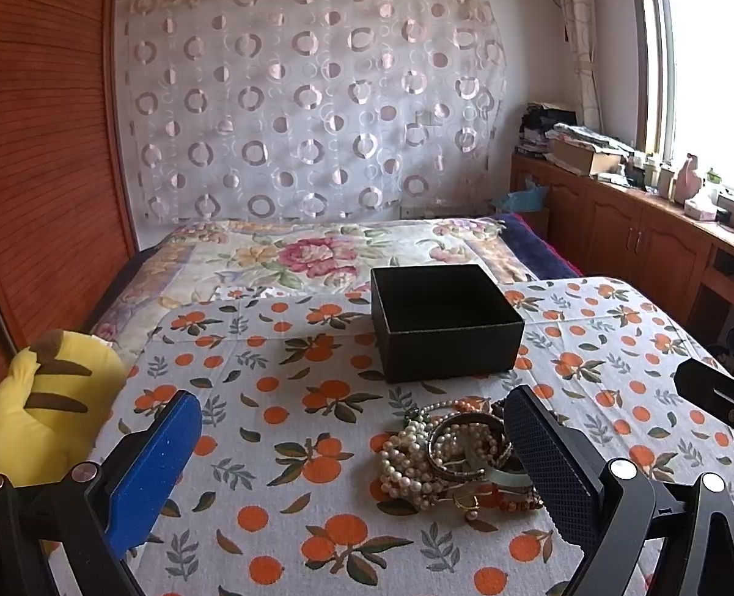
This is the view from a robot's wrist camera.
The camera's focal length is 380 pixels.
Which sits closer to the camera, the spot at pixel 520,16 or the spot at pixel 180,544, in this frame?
the spot at pixel 180,544
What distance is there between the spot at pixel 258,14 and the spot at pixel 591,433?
227 centimeters
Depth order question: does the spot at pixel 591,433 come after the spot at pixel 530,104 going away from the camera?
no
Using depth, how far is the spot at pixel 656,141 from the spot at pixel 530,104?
85 centimeters
